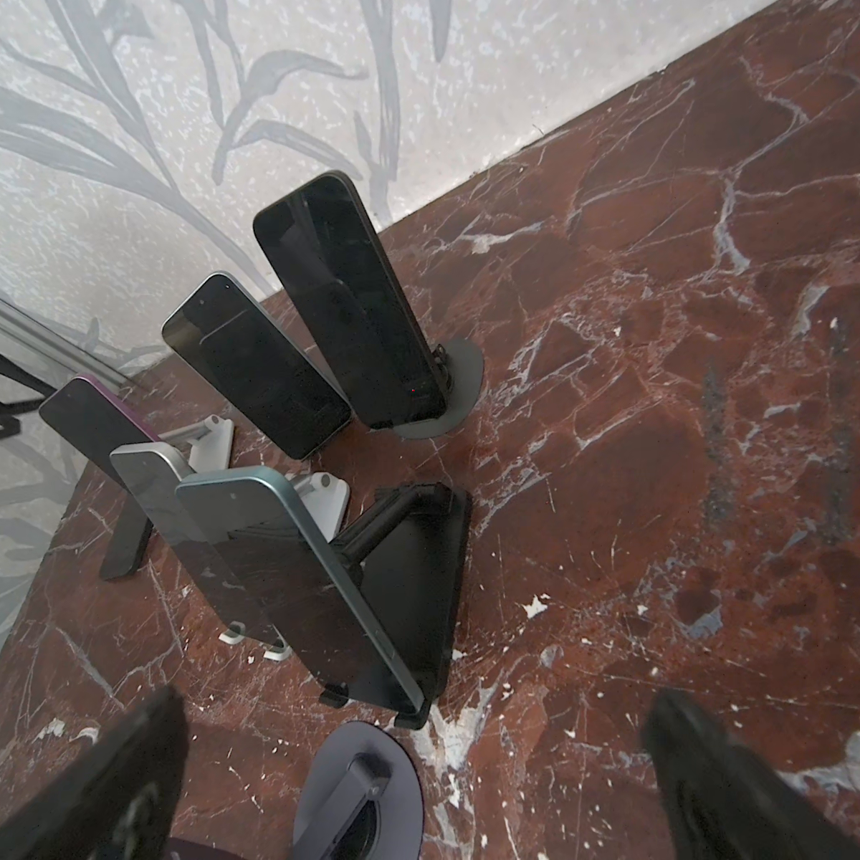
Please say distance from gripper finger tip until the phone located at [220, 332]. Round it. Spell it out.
thirteen inches
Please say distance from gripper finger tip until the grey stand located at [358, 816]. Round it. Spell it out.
eight inches
